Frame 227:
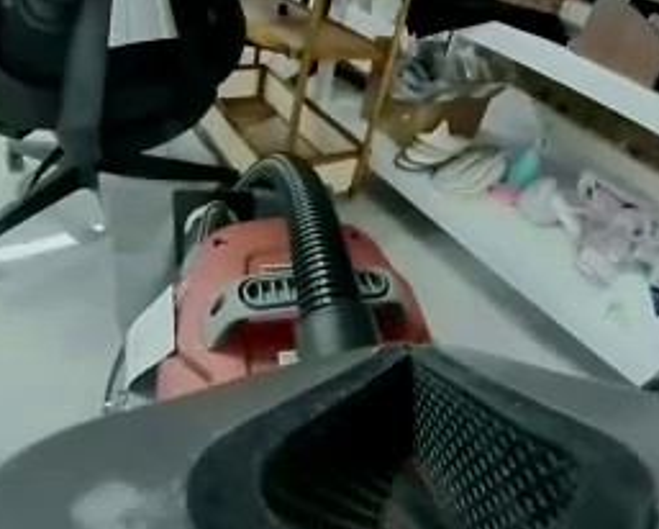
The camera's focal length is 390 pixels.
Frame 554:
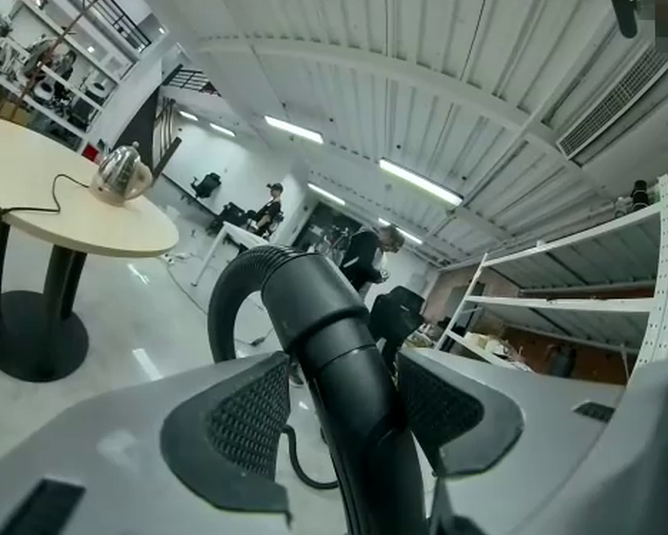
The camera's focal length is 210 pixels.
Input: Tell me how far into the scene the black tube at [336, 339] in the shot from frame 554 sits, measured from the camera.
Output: 0.101m.
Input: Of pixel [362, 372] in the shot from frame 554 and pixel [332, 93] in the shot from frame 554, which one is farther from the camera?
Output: Pixel [332, 93] in the shot from frame 554.
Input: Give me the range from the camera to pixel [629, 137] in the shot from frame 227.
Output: Roughly 0.951m.
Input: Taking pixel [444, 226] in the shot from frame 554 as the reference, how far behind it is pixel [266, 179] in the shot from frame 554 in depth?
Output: 0.655m, approximately.
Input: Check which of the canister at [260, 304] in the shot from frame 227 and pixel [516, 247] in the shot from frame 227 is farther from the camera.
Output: Pixel [516, 247] in the shot from frame 227 is the farther one.
